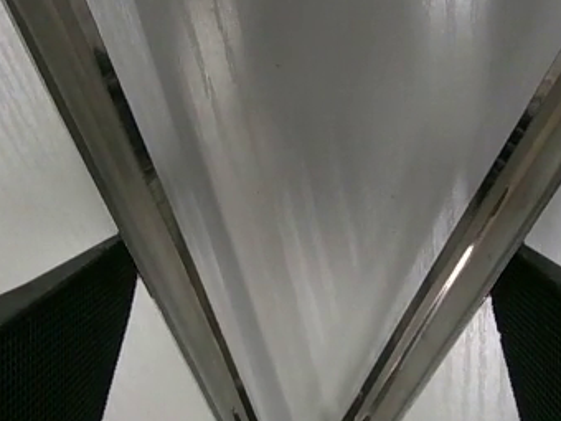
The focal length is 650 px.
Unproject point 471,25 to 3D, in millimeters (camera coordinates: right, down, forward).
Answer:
(34, -33, 111)

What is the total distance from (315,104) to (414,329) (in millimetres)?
68

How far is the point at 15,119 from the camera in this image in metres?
0.133

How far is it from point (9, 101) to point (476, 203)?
9.8 cm

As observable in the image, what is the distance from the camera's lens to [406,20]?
112 mm

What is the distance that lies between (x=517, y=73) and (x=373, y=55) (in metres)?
0.027

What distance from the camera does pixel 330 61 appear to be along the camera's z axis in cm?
11.8

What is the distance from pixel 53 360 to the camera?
0.108 meters

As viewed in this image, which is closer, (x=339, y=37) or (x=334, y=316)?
(x=339, y=37)

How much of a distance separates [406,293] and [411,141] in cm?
4.4

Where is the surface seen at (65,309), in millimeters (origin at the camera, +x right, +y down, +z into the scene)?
(-36, 16, 112)

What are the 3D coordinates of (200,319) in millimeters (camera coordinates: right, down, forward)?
(-19, 26, 161)

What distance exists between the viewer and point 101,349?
0.131 meters

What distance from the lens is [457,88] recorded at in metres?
0.119

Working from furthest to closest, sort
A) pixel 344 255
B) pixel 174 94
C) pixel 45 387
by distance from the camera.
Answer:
pixel 344 255 > pixel 174 94 > pixel 45 387

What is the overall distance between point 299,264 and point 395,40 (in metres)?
0.060

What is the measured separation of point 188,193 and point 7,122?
3.9cm

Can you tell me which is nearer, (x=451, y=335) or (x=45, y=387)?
(x=45, y=387)

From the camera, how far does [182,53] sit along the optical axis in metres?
0.120

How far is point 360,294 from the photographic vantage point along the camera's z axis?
0.158m

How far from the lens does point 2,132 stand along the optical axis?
136 millimetres

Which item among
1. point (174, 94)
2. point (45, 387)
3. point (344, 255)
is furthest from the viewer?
point (344, 255)

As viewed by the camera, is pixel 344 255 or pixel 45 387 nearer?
pixel 45 387
